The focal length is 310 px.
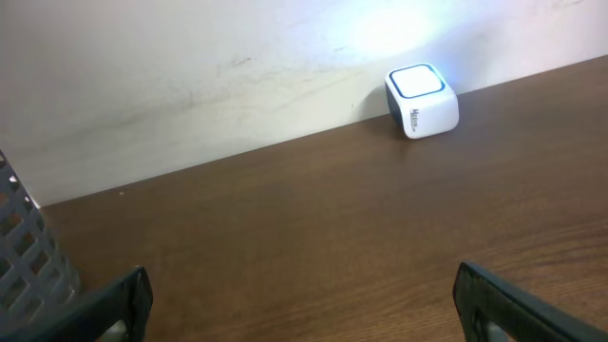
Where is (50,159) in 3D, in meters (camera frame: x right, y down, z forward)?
(-0.522, -0.027, 0.629)

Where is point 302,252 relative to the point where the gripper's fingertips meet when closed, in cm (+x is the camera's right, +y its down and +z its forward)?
(-0.1, 5.9, 26.1)

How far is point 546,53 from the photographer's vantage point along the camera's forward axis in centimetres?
59.9

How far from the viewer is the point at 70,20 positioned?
0.515 metres

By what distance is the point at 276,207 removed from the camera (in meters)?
0.445

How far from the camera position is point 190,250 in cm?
41.0

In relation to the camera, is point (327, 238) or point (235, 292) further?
point (327, 238)

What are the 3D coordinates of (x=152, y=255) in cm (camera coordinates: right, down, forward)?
(-20.9, 11.5, 42.3)

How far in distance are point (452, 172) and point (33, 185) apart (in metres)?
0.817

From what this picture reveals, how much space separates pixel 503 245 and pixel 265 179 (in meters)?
0.352

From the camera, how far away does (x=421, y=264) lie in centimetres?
30.0

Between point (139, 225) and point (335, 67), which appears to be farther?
point (335, 67)

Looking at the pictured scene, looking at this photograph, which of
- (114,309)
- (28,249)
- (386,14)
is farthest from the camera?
(386,14)

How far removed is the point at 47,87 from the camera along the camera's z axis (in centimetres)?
56.3

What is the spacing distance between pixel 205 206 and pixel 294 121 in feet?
0.816

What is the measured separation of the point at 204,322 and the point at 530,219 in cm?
34.5

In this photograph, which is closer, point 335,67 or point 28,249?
point 28,249

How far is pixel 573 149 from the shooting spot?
389 millimetres

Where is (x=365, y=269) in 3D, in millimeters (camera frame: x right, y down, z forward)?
(62, 99, 312)

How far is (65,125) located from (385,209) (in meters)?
0.624

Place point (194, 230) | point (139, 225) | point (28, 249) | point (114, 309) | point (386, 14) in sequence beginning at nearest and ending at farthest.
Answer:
1. point (114, 309)
2. point (28, 249)
3. point (194, 230)
4. point (139, 225)
5. point (386, 14)

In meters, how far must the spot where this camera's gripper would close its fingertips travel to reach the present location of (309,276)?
0.239

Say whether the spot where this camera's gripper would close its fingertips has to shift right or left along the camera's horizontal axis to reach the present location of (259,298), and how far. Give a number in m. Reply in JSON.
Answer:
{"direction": "left", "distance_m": 0.044}

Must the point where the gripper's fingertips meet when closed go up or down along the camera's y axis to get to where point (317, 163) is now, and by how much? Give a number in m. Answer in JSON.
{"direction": "up", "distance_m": 0.047}

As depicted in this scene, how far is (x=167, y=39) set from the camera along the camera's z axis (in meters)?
0.539

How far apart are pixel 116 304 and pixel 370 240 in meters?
0.296

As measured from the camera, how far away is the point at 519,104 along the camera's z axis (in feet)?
1.730
